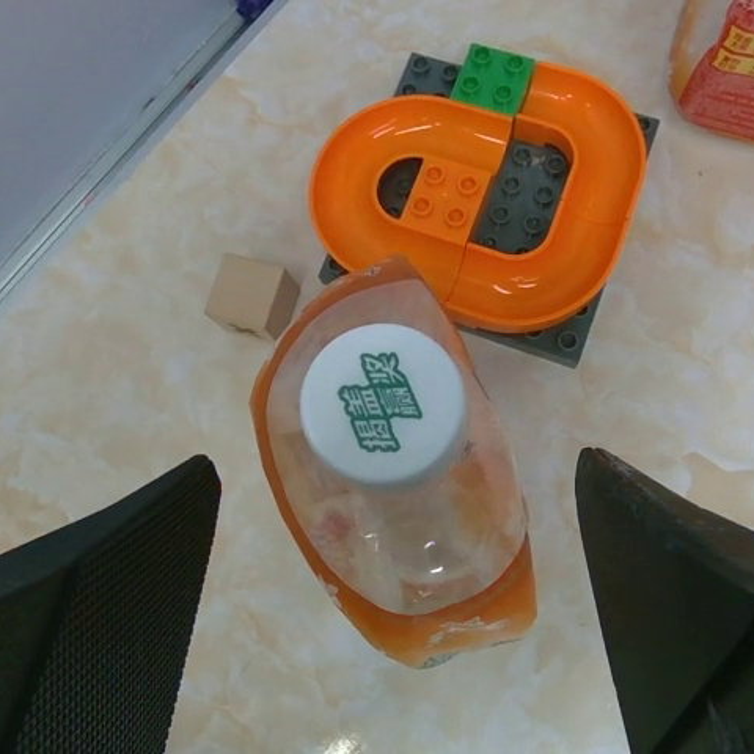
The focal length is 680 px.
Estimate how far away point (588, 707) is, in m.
0.281
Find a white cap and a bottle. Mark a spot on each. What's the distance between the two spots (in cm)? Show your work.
White cap: at (384, 385), depth ~ 11.7 cm
Bottle: at (388, 467), depth ~ 11.5 cm
Gap across the image ~ 1.4 cm
Depth gap = 11.7 - 11.5 = 0.2 cm
Distance = sqrt(gap across the image**2 + depth gap**2) = sqrt(1.4**2 + 0.2**2) = 1.4 cm
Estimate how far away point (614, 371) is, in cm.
30.9
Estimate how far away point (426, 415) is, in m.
0.115
